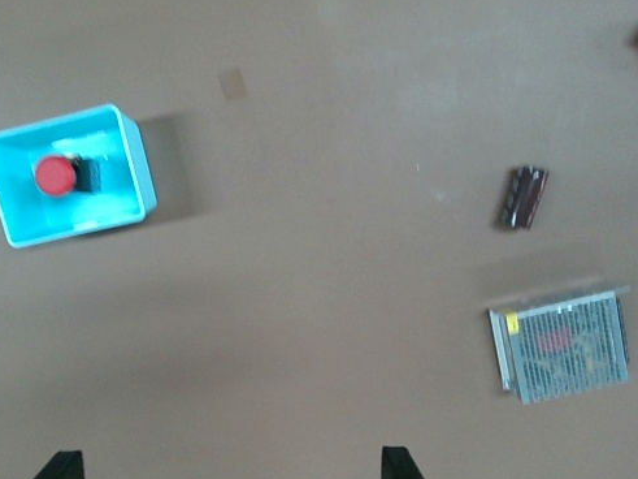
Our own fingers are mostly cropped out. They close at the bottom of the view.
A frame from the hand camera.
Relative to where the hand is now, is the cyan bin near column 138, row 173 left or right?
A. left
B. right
A
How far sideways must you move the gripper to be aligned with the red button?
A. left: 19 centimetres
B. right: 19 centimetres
A
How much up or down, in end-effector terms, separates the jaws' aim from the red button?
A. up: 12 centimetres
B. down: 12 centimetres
A
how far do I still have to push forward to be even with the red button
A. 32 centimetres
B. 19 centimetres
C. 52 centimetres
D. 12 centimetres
A
